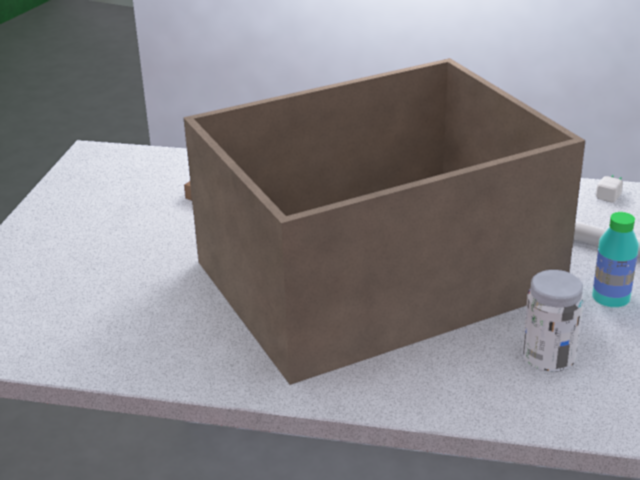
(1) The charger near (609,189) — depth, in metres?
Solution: 1.55 meters.
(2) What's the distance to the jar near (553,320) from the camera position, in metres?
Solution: 1.18 meters.
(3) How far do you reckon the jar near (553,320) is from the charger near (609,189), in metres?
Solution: 0.44 meters.
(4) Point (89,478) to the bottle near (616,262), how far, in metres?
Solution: 1.52 meters.
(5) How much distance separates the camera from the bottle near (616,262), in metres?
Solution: 1.30 meters.
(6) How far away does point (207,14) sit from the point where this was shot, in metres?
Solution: 1.99 meters.
